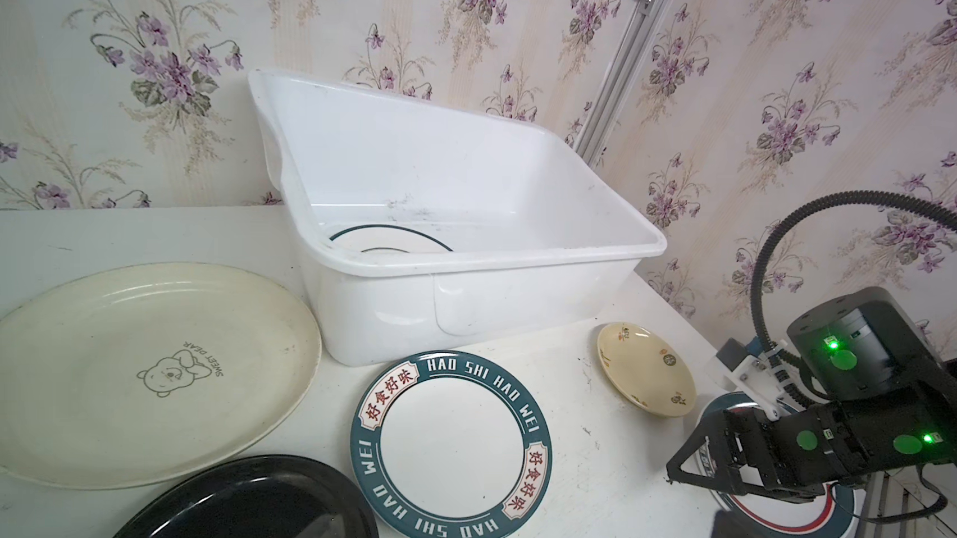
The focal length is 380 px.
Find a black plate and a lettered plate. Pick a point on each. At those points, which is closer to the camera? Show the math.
Black plate: at (210, 530), depth ≈ 24.1 cm
Lettered plate: at (450, 434), depth ≈ 35.3 cm
Depths: 24.1 < 35.3
Closer: black plate
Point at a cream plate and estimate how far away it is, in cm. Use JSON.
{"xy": [645, 369], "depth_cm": 53.5}
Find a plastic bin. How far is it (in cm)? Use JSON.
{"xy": [483, 186], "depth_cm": 63.3}
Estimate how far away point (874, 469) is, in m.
0.281
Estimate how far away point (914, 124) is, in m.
0.503
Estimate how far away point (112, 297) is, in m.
0.313
